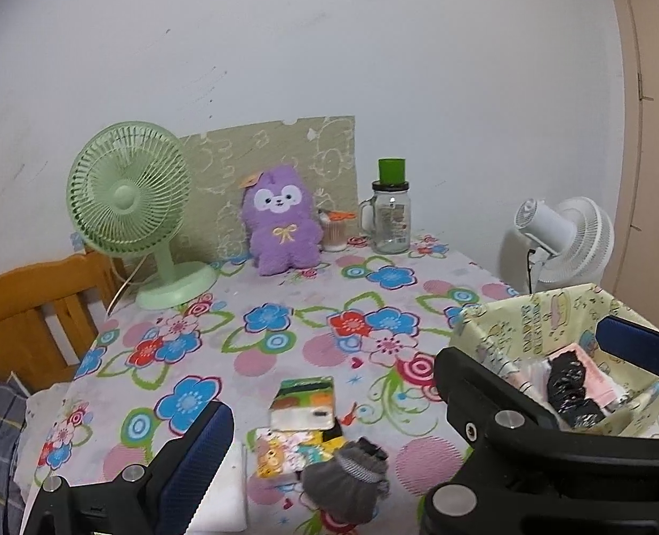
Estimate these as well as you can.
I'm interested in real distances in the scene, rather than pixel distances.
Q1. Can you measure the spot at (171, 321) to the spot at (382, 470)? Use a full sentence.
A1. Measured in 3D, the distance from the spot at (171, 321) to the spot at (382, 470) is 0.419 m.

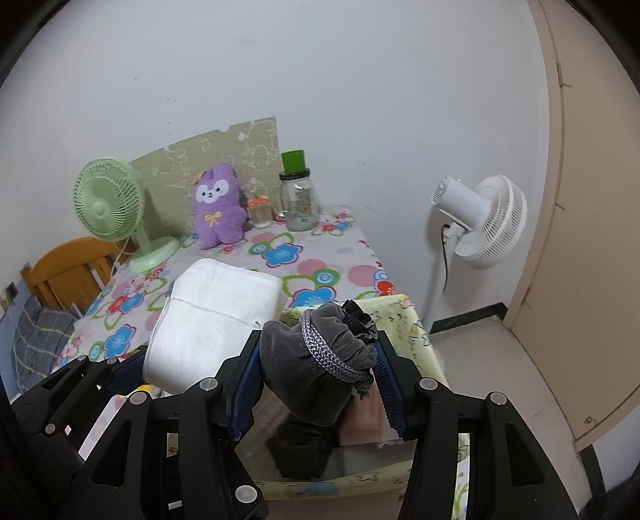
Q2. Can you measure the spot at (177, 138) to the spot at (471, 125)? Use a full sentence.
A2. Measured in 3D, the distance from the spot at (177, 138) to the spot at (471, 125) is 0.890 m.

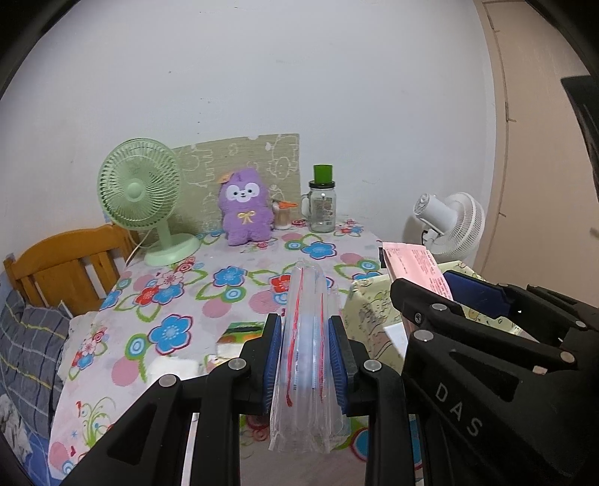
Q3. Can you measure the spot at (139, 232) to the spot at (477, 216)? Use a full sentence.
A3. Measured in 3D, the distance from the spot at (139, 232) to the spot at (477, 216) is 1.142 m.

